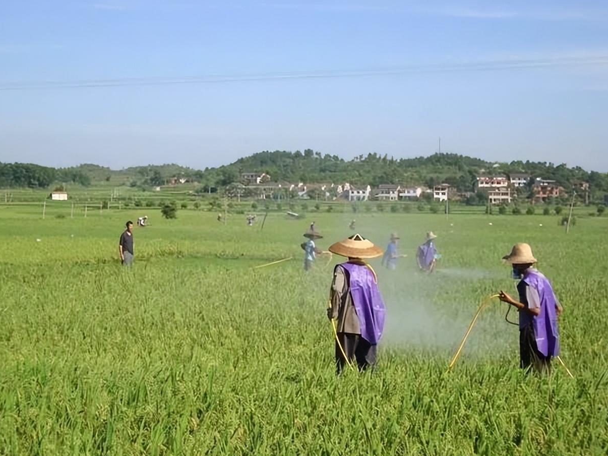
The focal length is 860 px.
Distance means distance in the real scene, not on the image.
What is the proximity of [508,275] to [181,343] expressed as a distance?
13.2m

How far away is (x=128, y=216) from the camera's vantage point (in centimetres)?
5444

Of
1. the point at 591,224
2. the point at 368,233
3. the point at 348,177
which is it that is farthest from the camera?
the point at 591,224

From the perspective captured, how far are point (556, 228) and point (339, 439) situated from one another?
48962mm

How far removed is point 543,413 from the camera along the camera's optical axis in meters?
6.30

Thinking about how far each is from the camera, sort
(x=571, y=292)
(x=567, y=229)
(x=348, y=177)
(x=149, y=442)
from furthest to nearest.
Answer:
(x=567, y=229)
(x=348, y=177)
(x=571, y=292)
(x=149, y=442)

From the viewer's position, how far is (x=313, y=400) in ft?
20.7

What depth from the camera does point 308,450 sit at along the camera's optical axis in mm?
5168

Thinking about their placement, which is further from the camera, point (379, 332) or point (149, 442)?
point (379, 332)

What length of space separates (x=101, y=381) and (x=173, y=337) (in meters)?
3.52

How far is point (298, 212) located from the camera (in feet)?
163

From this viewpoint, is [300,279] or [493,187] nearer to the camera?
[300,279]

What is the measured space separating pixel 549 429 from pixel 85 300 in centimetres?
915

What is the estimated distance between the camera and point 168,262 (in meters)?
23.8

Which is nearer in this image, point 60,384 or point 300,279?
point 60,384

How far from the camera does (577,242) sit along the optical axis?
37077 mm

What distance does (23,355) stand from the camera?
28.2 ft

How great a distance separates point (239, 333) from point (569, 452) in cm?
570

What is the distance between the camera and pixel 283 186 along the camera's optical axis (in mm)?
51172

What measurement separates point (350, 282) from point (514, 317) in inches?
225

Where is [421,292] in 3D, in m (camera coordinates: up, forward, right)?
(-1.17, 15.82, 2.16)

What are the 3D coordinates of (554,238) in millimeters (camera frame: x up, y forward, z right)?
(-491, 39764, 11529)

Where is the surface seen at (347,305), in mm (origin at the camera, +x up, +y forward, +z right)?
(-696, 7771, 392)
